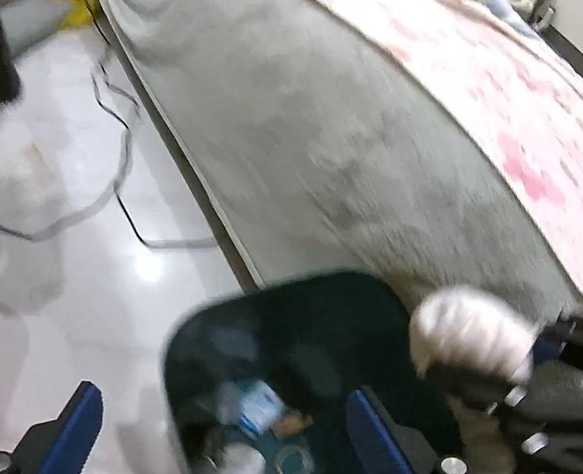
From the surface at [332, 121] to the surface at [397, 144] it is 7.0cm.
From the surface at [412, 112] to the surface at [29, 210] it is 62.1cm.
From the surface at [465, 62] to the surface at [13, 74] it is 49.0cm.
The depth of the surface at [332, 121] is 33.1cm.
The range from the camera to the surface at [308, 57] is 34.8cm.
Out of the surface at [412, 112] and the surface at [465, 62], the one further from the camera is the surface at [465, 62].
